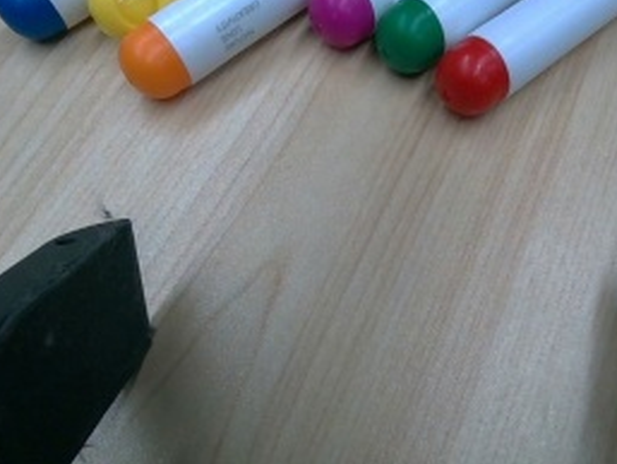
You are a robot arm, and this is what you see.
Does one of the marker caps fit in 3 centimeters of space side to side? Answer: yep
